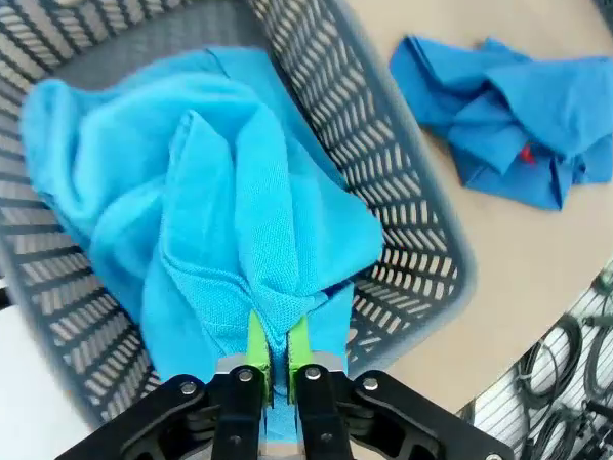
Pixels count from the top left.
### Let me know the depth of pixel (498,409). Give it in inches. Digits only.
20.4

### Give the depth of pixel (22,103) relative to the camera. Give it in inches. Digits only.
8.3

### What's the camera depth reading for pixel (606,207), in inches? Digits only.
15.3

### Estimate how far from the lens pixel (230,167) is. Give it in inches. Digits only.
7.1

### Estimate how far from the lens pixel (386,26) is. Give it in inches. Digits only.
12.5

### Which one is farther, camera-wise: pixel (76,247) or pixel (55,317)?
pixel (76,247)

